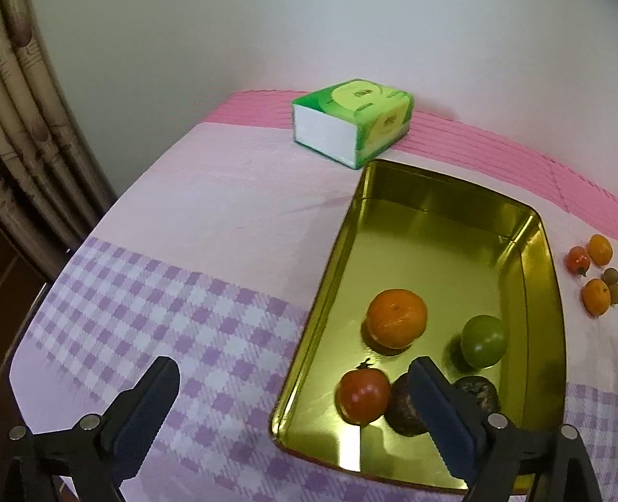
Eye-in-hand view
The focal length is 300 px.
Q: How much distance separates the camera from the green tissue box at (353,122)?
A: 27.8 cm.
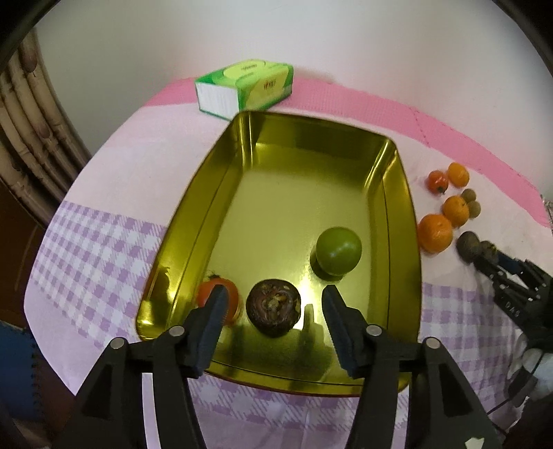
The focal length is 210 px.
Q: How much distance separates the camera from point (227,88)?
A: 22.7 cm.
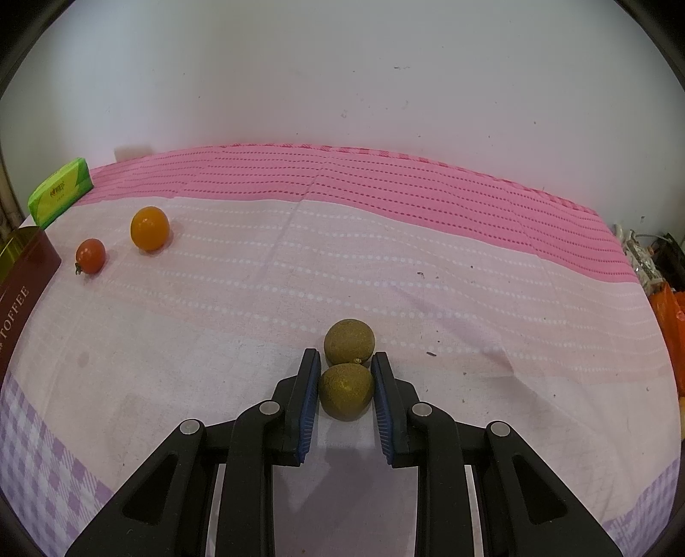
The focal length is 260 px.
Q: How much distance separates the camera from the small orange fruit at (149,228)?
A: 15.5 cm.
